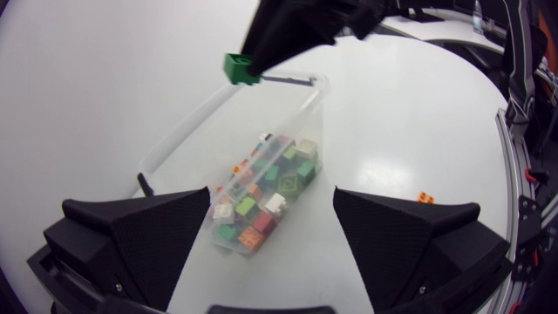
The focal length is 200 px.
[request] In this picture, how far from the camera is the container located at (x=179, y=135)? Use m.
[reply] Roughly 0.305 meters from the viewpoint.
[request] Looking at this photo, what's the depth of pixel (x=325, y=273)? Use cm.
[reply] About 23.7 centimeters from the camera.
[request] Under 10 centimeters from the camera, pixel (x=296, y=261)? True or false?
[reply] false
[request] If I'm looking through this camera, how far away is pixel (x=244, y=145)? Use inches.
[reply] 16.3 inches or so.
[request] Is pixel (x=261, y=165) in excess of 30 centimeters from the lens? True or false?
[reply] false
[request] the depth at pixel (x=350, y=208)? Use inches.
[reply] 3.6 inches.
